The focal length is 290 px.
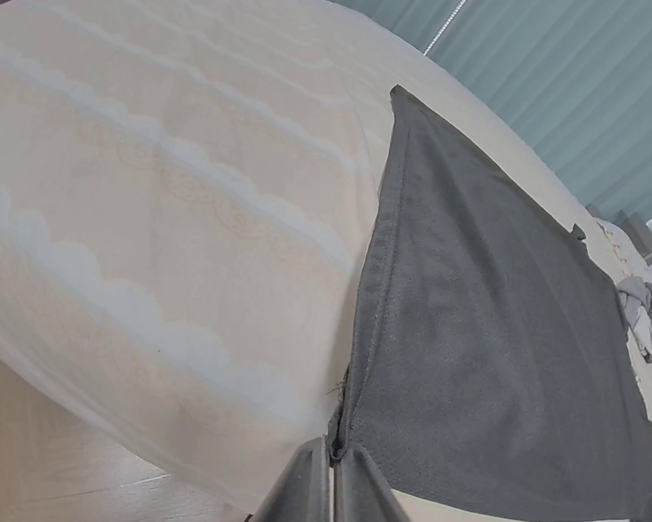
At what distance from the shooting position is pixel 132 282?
0.315ft

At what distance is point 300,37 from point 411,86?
211 mm

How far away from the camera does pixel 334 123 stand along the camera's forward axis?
8.91 inches

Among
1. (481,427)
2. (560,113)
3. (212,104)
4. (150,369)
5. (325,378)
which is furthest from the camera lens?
(560,113)

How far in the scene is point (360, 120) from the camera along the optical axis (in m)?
0.260

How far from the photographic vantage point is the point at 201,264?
0.363ft

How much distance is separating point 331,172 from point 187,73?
129mm

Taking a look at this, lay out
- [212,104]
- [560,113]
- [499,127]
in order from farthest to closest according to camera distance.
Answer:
[560,113]
[499,127]
[212,104]

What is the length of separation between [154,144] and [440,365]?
18.5 cm

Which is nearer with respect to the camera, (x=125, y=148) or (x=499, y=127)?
(x=125, y=148)

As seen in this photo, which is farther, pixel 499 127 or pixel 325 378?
pixel 499 127

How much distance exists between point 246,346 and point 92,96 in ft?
0.539

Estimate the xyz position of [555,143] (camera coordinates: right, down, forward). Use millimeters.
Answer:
(1285, -699, 1350)

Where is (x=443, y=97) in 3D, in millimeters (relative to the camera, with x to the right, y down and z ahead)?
(242, -348, 555)

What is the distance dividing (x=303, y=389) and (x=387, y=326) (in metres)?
0.052

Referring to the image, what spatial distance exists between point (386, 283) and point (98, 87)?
7.93 inches

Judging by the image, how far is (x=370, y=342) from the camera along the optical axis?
127 millimetres

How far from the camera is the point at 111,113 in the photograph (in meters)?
0.128

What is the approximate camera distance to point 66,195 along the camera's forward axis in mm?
96

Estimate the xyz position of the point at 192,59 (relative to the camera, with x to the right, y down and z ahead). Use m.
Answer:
(-0.104, -0.162, 0.198)

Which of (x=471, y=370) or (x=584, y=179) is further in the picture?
(x=584, y=179)

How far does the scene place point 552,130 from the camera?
1316mm

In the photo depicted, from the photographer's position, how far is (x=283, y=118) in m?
0.197
